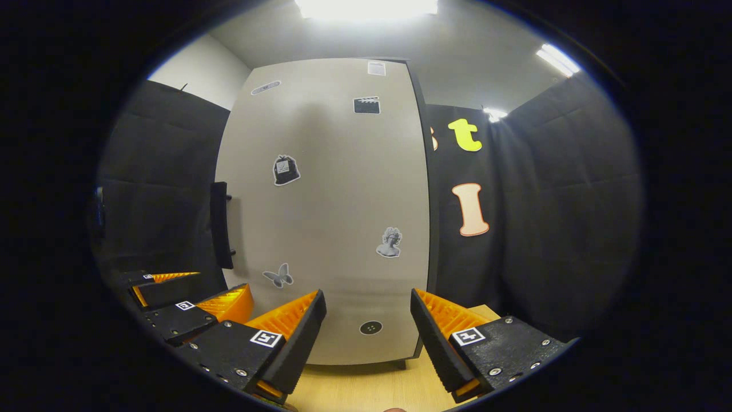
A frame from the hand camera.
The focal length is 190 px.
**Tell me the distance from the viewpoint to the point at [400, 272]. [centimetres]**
I'd estimate 25 centimetres.

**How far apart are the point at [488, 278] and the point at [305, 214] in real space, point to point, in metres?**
Straight line: 0.94 metres.

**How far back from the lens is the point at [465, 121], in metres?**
I'd say 0.93 metres.

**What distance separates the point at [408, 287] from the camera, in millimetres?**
Looks like 247 millimetres.

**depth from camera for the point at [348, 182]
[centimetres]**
25 centimetres.

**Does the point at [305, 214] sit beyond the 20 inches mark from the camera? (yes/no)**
no

